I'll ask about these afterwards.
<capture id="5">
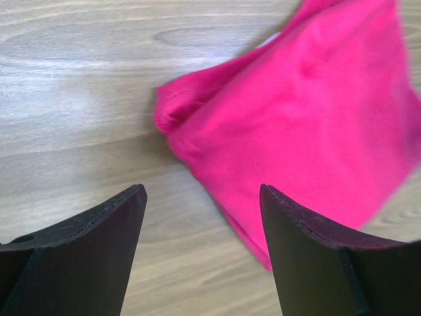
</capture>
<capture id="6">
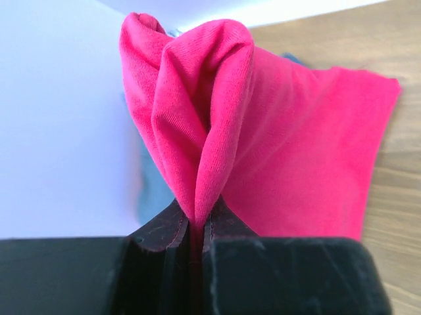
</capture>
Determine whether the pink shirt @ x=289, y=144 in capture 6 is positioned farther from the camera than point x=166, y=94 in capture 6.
yep
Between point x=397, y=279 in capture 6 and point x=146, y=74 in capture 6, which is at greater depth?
point x=397, y=279 in capture 6
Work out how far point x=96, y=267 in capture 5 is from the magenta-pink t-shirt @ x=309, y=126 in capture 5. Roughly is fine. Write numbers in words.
nineteen centimetres
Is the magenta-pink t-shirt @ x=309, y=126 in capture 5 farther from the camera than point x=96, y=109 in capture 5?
yep
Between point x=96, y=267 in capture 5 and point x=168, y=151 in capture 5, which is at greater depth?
point x=168, y=151 in capture 5
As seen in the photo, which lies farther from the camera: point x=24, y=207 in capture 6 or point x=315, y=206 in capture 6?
point x=24, y=207 in capture 6
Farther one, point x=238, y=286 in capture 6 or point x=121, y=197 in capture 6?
point x=121, y=197 in capture 6
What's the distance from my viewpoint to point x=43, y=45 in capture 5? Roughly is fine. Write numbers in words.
sixteen centimetres
